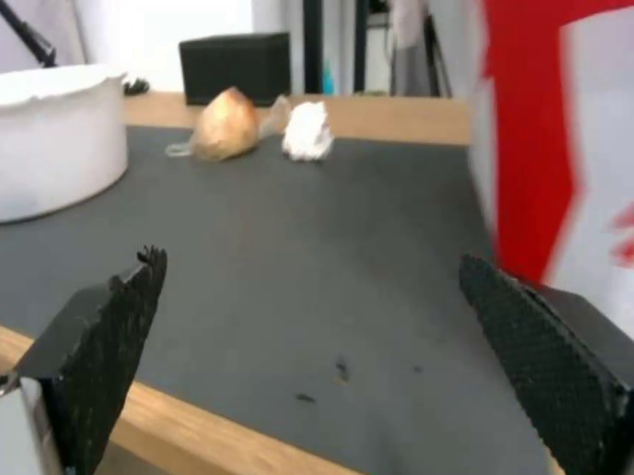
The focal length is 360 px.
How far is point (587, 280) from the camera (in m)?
0.143
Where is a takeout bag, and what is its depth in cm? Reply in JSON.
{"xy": [552, 63], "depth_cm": 14.5}
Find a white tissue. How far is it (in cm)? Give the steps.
Position in the image: (306, 140)
Endpoints: (284, 131), (330, 131)
Size in pixels = 330 - 284 = 46 px
Physical size ~ 5.8 cm
Depth = focal length * physical size / size in pixels = 360 * 5.8 / 46 = 45.4 cm
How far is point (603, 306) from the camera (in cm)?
13.9
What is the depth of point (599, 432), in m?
0.070
